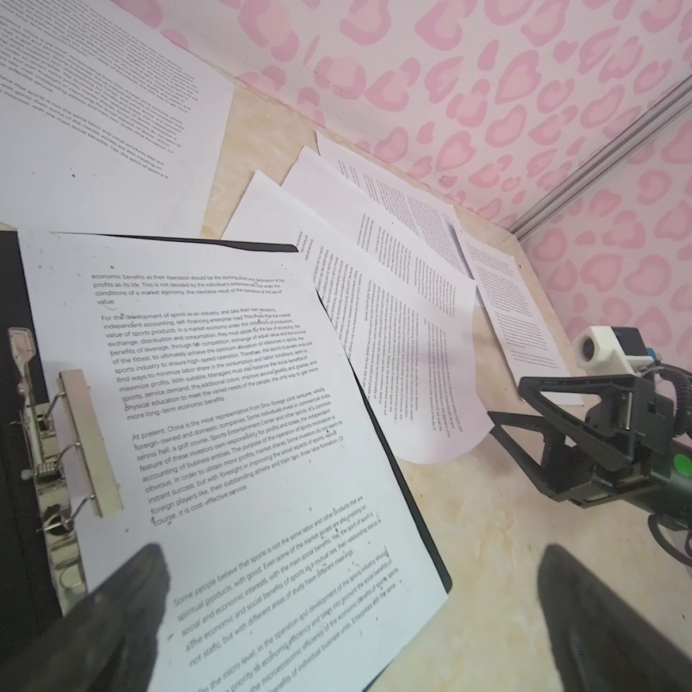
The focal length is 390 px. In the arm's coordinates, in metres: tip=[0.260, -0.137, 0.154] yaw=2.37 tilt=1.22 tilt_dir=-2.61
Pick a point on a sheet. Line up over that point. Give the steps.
Sheet: pixel (34, 109)
Going straight down, the gripper lands at: (168, 620)
Offset right in the image ~ -0.168 m
Offset up in the image ~ 0.275 m
Image right, in the arm's axes = (cos(yaw), sin(yaw)) = (cos(2.37), sin(2.37)) = (-0.717, 0.697)
Image up, in the arm's axes = (-sin(yaw), cos(yaw)) = (-0.697, -0.717)
Move = offset right * image right + offset up * image up = -0.168 * (-0.717, 0.697) + 0.275 * (-0.697, -0.717) = (-0.071, -0.314) m
Goal = tip + move = (0.260, -0.137) + (-0.071, -0.314) = (0.189, -0.451) m
Length of the move = sqrt((-0.071)**2 + (-0.314)**2) = 0.322 m
Already lined up (within 0.02 m)? 0.322 >= 0.02, so no
